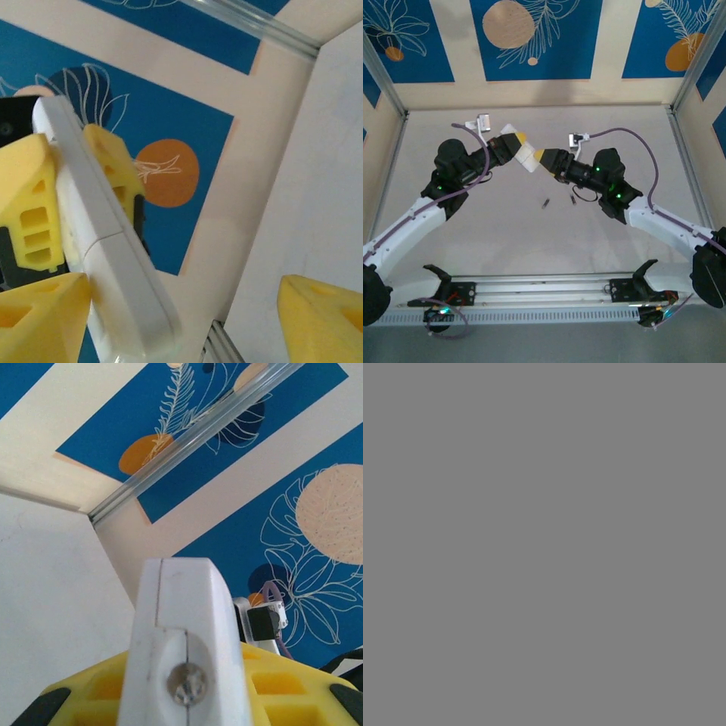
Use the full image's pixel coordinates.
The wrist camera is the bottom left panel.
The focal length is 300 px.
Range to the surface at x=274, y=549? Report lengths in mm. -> Roughly 726 mm
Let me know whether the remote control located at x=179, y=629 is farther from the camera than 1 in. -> Yes
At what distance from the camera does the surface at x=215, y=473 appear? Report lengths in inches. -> Roughly 31.6 in
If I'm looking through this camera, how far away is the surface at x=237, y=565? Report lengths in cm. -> Roughly 75.7 cm
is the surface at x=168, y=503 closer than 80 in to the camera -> Yes
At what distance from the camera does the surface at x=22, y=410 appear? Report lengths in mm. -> Roughly 516 mm
